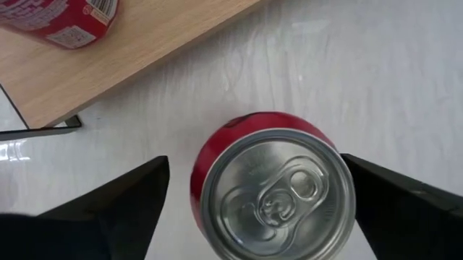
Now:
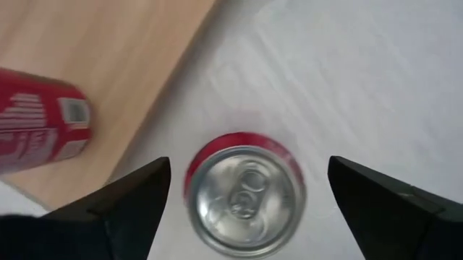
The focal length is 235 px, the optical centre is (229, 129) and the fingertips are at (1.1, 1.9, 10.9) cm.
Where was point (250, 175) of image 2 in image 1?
[300, 176]
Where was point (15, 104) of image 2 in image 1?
out of view
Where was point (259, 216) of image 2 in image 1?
[289, 229]
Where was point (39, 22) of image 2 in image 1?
out of view
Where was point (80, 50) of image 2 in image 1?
out of view
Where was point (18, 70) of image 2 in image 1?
out of view
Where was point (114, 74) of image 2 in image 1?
out of view
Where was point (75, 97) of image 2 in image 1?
out of view
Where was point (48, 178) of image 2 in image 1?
[20, 59]
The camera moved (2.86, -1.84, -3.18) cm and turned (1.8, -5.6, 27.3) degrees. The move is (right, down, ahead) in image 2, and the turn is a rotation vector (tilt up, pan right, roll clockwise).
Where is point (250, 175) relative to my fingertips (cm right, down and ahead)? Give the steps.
In image 1: (300, 176)
Lens distortion: small
With the camera's turn undone = (300, 176) rotated by (-1.8, 5.6, -27.3) degrees = (342, 140)
Disparity in x = 342 − 250 = 92 px
Pixels from centre = 342 − 229 = 113 px
Depth = (focal length × move right − pixels from centre × move ahead) ÷ disparity = (235 × 2.86 − 113 × (-3.18)) ÷ 92 = (672.1 − (-359.34)) ÷ 92 = 1031.44 ÷ 92 = 11.2 cm
Right of the camera = (x − centre x) × depth ÷ focal length = (250 − 229) × 11.2 ÷ 235 = 1.0 cm
Down from the camera = (y − centre y) × depth ÷ focal length = (175 − 129) × 11.2 ÷ 235 = 2.2 cm
Offset = (right, down, depth) − fingertips = (1.0, 2.2, 11.2) − (1.1, 1.9, 10.9) = (-0.1, 0.3, 0.3) cm
Between the fingers? yes
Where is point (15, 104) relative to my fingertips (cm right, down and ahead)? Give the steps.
In image 1: out of view, so can't triangulate
Depth by eye ≈ 12.0 cm
Right of the camera ≈ -11.1 cm
Down from the camera ≈ -1.3 cm
Offset = (right, down, depth) − fingertips = (-11.1, -1.3, 12.0) − (1.1, 1.9, 10.9) = (-12.2, -3.2, 1.1) cm
Between the fingers? no
